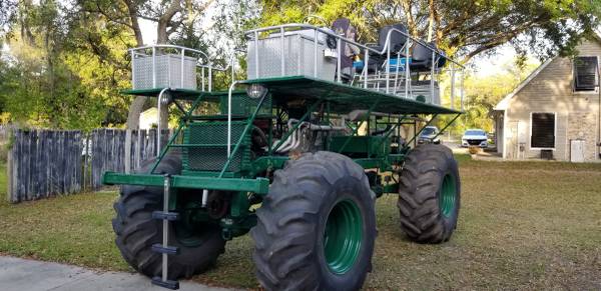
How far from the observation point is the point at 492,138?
53.5m

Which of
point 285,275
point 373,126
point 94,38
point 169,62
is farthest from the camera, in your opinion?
point 94,38

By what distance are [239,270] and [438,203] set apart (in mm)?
2717

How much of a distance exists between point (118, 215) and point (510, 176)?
15803 mm

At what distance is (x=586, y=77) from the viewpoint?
2422 centimetres

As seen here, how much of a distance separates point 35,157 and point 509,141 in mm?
21285

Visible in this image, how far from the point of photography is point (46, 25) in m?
16.1

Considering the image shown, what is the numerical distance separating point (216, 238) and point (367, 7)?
1297 cm

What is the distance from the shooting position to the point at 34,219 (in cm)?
912

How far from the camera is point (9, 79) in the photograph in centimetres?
3538

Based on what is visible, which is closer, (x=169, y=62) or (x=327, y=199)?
(x=327, y=199)

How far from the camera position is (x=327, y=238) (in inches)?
197

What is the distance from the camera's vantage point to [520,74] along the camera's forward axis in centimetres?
6588

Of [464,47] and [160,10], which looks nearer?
[160,10]

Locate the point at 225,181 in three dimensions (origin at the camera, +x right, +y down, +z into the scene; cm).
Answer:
(-59, 28, 436)

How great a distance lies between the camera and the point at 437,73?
8.30 metres

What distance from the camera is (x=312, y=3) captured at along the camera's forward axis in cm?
1716

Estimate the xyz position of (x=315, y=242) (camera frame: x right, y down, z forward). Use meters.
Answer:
(0.11, 0.75, 4.28)

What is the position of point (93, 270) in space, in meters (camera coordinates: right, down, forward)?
(-2.25, 1.36, 6.00)

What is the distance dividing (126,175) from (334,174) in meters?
1.85

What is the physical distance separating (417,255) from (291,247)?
3.02 m

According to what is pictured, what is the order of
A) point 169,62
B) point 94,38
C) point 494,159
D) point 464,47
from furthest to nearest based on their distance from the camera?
point 494,159, point 464,47, point 94,38, point 169,62

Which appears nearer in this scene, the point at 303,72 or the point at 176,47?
the point at 303,72
